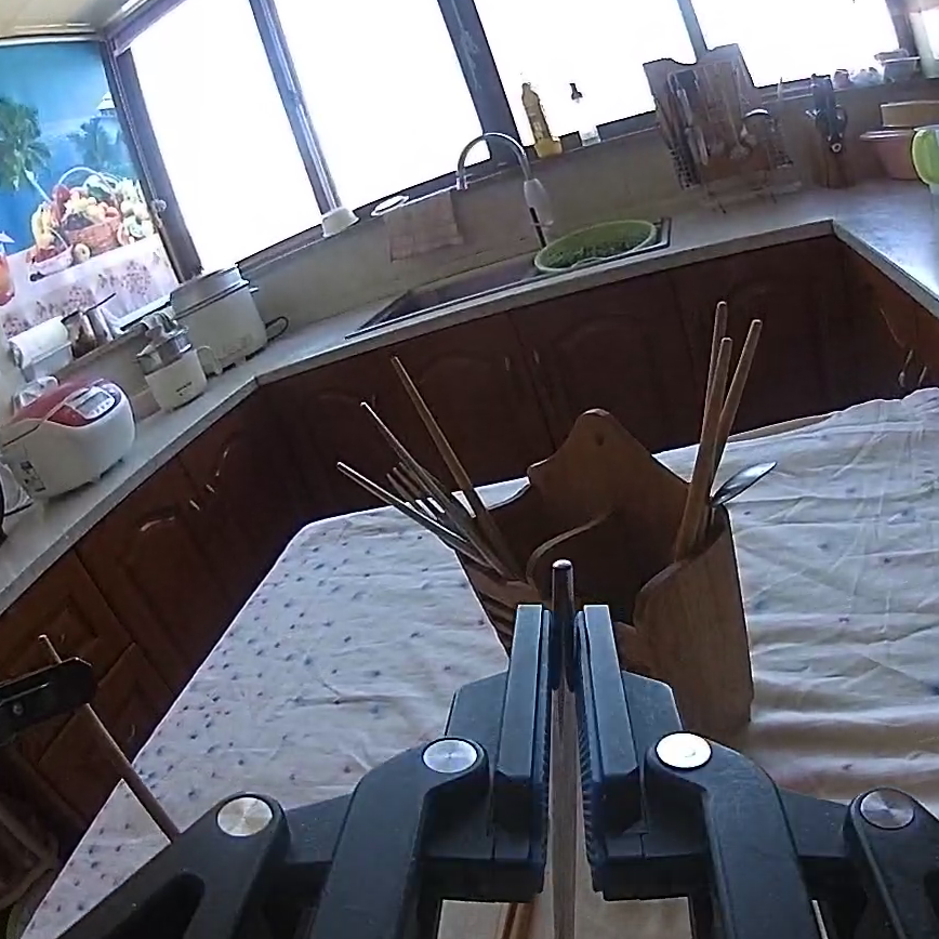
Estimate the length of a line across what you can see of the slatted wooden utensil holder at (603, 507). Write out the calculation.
Physical size ≈ 18.2 cm
Edges: (517, 496), (752, 696)
Size in the image = √((752 − 517)² + (696 − 496)²) = 309 px
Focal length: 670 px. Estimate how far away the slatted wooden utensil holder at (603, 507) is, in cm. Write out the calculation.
Depth = focal length × physical size / size in the image = 670 × 18.2 / 309 = 39.5 cm
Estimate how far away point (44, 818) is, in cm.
78.2
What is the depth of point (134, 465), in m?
1.226
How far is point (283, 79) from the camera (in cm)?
191.3
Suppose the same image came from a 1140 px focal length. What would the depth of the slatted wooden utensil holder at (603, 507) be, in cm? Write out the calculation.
Depth = focal length × physical size / size in the image = 1140 × 18.2 / 309 = 67.1 cm
